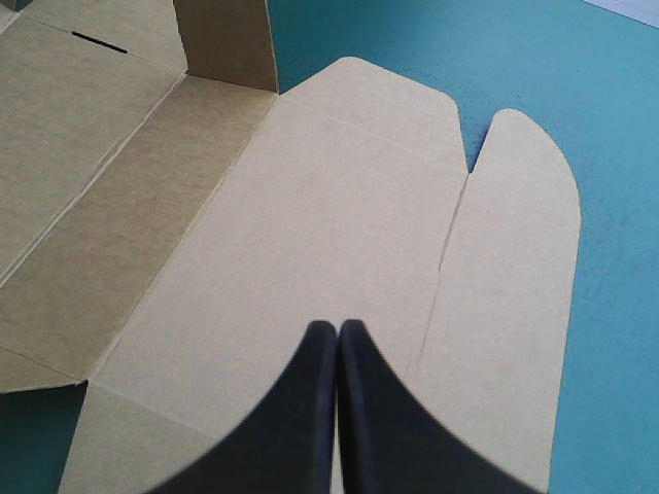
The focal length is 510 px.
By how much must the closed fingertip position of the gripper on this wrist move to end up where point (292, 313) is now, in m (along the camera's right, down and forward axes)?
(-0.026, 0.032, 0.236)

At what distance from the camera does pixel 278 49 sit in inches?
20.10

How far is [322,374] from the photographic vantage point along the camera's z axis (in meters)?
0.09

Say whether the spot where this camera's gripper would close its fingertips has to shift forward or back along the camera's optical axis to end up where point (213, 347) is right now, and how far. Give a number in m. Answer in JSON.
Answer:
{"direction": "forward", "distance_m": 0.215}

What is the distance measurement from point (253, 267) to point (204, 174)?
0.309ft

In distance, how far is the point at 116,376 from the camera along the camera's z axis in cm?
32.0

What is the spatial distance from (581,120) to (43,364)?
50.3 centimetres

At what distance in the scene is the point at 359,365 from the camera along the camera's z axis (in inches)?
3.74

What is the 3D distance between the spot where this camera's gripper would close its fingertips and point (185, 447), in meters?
0.22

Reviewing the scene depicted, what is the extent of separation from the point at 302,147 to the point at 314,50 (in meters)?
0.13

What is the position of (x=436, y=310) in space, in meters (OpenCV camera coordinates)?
(0.079, 0.064, 0.375)

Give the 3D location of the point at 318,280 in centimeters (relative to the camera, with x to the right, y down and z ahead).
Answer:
(-0.7, 4.2, 37.5)

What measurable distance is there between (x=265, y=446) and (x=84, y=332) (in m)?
0.30

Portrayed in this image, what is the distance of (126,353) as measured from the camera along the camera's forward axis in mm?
328

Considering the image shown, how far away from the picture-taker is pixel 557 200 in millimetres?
448

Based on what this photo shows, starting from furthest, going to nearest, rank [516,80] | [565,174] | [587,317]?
[516,80]
[565,174]
[587,317]

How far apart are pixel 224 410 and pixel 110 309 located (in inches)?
4.07

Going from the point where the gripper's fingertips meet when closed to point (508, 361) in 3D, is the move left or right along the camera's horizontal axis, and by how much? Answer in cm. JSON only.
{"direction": "right", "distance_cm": 12.5}

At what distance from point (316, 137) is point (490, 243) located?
17.4 cm

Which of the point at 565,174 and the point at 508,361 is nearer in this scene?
the point at 508,361

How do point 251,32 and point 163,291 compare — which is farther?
point 251,32

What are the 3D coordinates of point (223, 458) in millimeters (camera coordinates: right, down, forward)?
(-14, 31, 67)

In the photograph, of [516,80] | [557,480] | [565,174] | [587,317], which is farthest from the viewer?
[516,80]

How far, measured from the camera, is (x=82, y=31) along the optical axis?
1.593ft

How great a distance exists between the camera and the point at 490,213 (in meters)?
0.43

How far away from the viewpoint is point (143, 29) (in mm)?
499
